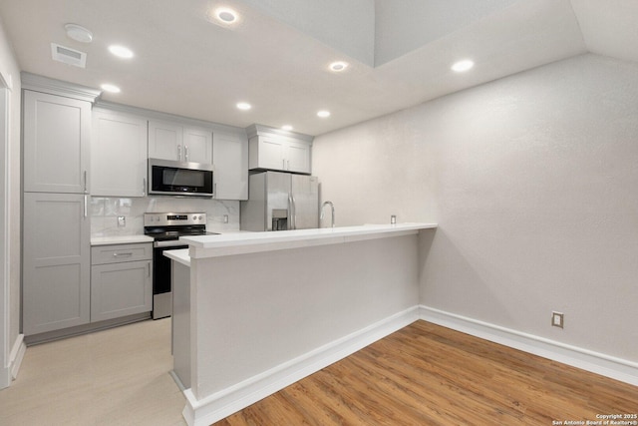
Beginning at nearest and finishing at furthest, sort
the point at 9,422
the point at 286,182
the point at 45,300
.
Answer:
the point at 9,422 < the point at 45,300 < the point at 286,182

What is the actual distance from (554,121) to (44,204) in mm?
4511

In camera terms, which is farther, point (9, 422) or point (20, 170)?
point (20, 170)

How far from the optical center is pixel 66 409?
1.81 m

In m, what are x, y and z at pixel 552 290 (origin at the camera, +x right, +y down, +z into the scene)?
(1.94, 0.64, 2.45)

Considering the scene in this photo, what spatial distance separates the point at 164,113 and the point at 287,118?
1530mm

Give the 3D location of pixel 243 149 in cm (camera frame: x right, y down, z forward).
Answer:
(-113, -96, 445)

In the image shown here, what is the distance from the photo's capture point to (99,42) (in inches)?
84.4

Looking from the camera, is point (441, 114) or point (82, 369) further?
point (441, 114)

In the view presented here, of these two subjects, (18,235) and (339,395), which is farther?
(18,235)

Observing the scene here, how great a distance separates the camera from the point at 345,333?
2484mm

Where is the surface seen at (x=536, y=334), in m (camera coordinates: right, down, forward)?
(1.87, 1.04, 2.53)

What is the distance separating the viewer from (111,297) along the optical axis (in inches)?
121

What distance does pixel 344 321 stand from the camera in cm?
248

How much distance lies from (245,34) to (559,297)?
10.3 ft

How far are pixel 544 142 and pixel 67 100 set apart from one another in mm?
4367

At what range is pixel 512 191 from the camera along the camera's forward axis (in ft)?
8.71

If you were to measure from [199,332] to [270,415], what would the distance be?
2.12 feet

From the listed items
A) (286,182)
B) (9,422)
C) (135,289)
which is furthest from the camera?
(286,182)

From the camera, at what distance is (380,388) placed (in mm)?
2008

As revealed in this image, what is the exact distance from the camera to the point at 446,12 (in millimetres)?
2068

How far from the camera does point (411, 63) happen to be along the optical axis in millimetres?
2471

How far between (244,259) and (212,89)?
1.99m
